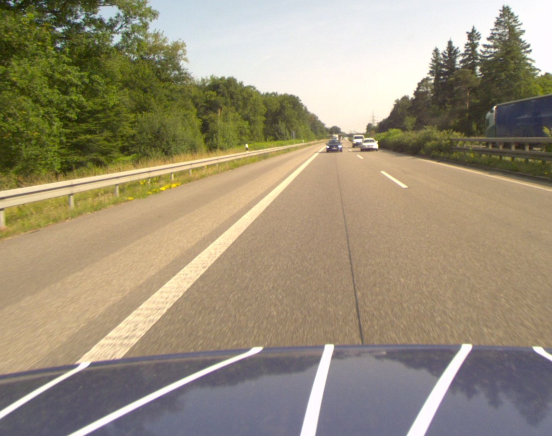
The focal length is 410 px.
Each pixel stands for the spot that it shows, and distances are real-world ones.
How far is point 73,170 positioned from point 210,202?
20.1 meters

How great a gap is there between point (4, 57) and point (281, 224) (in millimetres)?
16554

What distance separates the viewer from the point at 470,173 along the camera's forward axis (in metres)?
15.9

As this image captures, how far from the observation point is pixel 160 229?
8.56 meters

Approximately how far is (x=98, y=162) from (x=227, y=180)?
15912mm

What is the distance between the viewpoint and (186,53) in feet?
184

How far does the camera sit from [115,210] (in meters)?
11.1

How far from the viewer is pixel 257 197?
40.5 ft

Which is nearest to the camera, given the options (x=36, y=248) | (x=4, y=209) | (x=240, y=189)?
(x=36, y=248)

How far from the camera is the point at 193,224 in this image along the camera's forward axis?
29.0ft

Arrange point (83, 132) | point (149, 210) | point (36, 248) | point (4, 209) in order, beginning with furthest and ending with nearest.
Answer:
point (83, 132) → point (149, 210) → point (4, 209) → point (36, 248)

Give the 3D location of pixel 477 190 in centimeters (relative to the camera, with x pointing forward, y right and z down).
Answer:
(1131, 592, -77)

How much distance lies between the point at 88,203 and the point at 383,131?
56.7 metres

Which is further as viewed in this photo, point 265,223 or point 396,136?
point 396,136

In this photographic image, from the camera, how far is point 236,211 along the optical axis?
10.0 meters

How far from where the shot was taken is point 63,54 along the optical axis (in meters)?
20.5

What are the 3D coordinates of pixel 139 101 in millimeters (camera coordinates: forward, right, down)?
(50336, -16403, -14365)

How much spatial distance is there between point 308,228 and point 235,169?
15795 millimetres

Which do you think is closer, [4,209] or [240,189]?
[4,209]

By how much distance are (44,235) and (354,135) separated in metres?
59.6

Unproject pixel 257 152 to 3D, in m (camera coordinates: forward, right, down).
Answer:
(31.82, -1.31, -5.18)

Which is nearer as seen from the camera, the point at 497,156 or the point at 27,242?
the point at 27,242

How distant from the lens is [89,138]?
1057 inches
